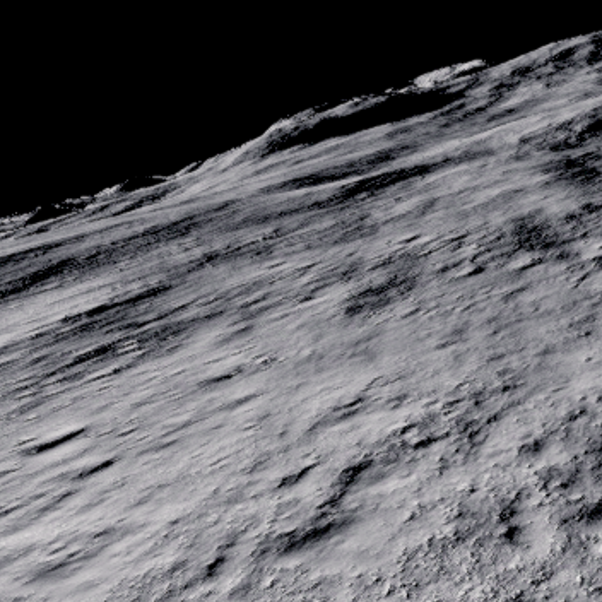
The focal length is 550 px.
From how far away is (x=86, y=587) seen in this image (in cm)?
806

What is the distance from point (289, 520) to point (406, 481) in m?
1.95

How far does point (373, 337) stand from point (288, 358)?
2694mm

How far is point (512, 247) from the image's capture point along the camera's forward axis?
73.3 ft

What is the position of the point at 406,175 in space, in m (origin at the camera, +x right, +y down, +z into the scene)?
(10.55, -12.30, 53.63)

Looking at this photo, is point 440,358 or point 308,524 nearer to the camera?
point 308,524

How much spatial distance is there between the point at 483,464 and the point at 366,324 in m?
9.64

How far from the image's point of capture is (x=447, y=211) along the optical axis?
107 ft

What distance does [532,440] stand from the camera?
29.1 ft

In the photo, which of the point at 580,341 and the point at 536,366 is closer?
the point at 536,366

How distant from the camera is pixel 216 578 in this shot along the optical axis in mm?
7439

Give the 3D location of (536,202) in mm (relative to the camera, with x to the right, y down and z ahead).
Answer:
(12665, -5234, 28546)

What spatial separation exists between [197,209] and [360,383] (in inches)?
2278

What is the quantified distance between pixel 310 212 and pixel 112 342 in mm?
25455

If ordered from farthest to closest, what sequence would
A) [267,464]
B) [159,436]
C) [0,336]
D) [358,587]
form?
[0,336] → [159,436] → [267,464] → [358,587]

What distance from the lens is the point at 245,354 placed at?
1832cm

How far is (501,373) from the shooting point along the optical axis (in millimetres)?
11747

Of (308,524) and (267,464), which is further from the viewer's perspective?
(267,464)

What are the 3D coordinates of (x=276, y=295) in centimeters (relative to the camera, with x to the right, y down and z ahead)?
(-104, -24, 2538)

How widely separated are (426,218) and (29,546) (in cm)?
2728

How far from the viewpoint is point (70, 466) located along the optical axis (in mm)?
13009

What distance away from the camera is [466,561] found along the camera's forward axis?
6.47 metres

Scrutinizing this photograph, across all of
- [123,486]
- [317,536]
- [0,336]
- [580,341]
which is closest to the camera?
[317,536]
